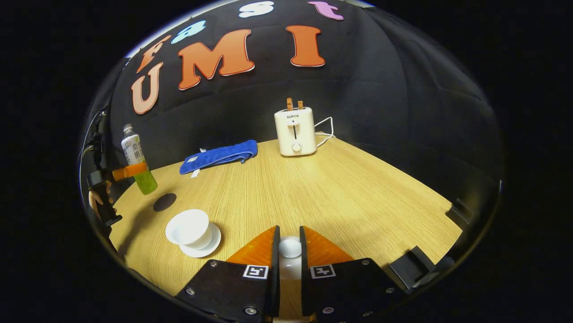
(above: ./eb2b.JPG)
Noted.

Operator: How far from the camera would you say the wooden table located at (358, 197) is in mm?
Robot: Estimated at 249 millimeters.
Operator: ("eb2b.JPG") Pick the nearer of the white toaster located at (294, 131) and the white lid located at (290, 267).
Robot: The white lid is nearer.
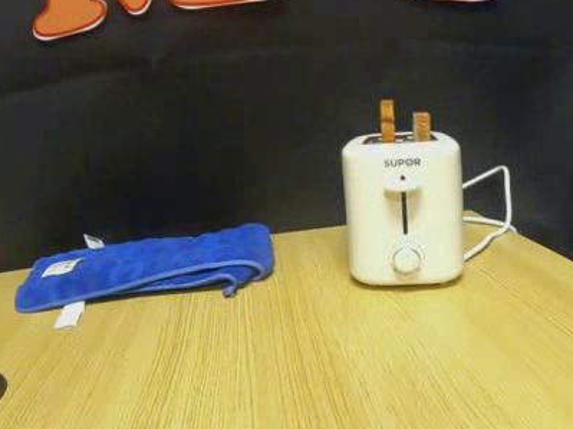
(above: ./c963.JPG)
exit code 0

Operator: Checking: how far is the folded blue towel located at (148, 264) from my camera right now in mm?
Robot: It's 578 millimeters away.
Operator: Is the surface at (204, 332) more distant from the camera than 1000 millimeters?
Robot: no
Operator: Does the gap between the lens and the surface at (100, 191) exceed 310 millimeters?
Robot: yes
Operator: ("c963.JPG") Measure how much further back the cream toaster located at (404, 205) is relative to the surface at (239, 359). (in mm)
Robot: Estimated 98 millimeters.
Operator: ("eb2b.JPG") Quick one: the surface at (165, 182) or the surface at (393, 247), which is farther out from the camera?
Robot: That would be the surface at (165, 182).
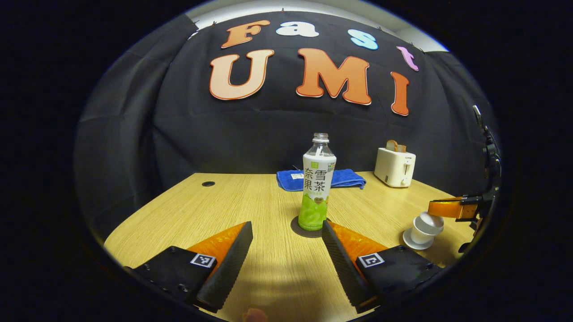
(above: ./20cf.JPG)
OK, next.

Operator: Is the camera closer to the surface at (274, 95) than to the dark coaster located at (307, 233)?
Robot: no
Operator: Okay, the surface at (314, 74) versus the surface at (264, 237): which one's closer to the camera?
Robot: That would be the surface at (264, 237).
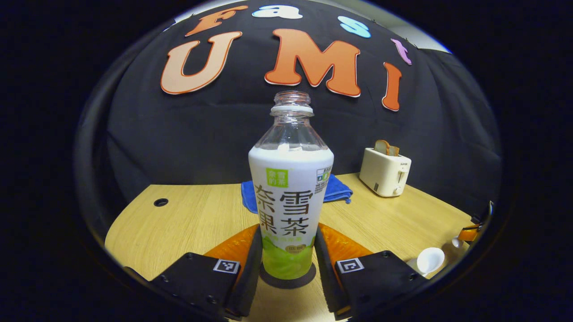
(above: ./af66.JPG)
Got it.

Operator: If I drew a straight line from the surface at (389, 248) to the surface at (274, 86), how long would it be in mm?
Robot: Around 191 millimeters.
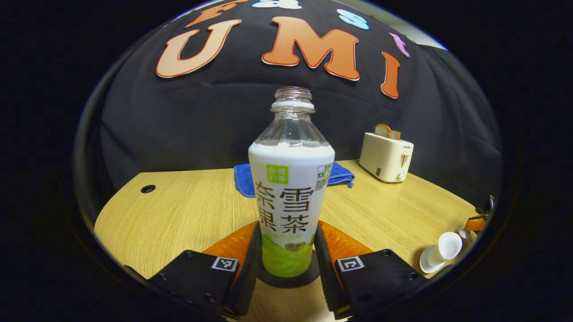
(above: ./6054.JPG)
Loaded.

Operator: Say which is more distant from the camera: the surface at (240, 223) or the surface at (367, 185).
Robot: That's the surface at (367, 185).
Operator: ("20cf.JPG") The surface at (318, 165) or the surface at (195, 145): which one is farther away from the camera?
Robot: I'd go with the surface at (195, 145).
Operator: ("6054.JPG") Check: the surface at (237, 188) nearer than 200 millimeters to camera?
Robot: yes
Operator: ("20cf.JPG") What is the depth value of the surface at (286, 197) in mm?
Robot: About 138 millimeters from the camera.
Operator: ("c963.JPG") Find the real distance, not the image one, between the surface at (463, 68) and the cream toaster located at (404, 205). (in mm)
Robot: About 372 millimeters, straight-line.
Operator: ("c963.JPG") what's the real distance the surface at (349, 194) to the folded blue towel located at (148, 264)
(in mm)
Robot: Just about 277 millimeters.
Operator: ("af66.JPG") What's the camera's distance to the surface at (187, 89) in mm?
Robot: It's about 106 millimeters away.
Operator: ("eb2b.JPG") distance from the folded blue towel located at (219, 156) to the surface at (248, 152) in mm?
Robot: Approximately 123 millimeters.
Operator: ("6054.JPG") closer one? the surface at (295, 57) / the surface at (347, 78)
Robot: The surface at (295, 57), by the look of it.
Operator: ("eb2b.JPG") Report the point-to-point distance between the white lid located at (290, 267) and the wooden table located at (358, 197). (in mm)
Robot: 214 millimeters or so.
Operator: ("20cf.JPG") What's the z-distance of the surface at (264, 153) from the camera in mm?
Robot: Estimated at 195 millimeters.
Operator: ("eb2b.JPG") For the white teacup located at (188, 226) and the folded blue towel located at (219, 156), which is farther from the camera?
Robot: The more distant is the folded blue towel.
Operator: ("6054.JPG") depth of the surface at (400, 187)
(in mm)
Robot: Looks like 118 millimeters.
